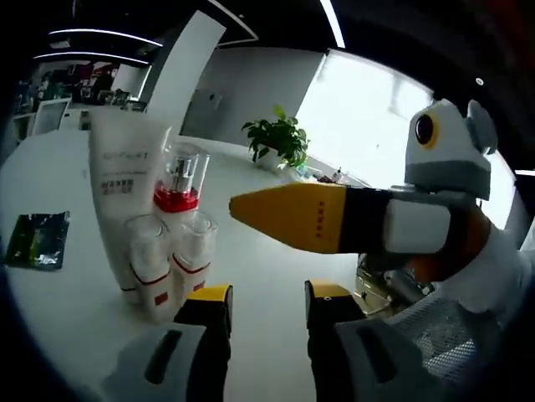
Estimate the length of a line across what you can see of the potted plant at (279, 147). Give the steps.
Real span: about 30.5 cm
Edge pixels: (263, 120), (290, 166)
Span in pixels = sqrt((290 - 263)^2 + (166 - 120)^2) = 53 px
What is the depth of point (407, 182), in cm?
11.4
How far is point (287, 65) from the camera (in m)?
2.216
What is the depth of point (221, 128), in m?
2.852
